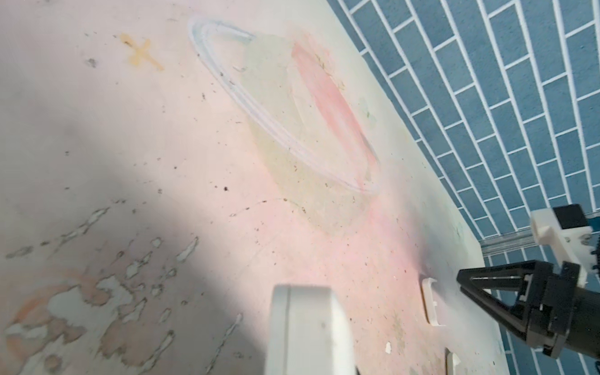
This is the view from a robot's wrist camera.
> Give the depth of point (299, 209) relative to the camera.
Roughly 0.241m
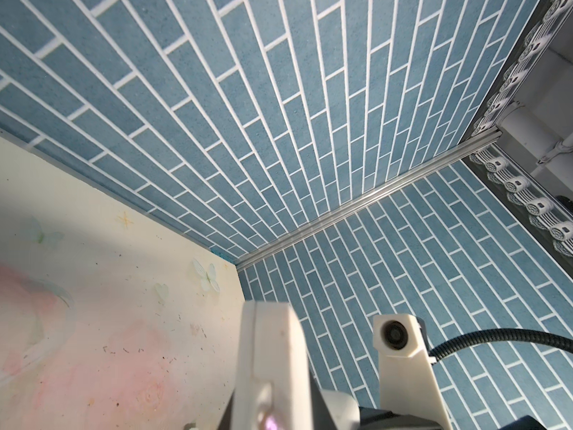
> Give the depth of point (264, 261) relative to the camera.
Roughly 0.887m
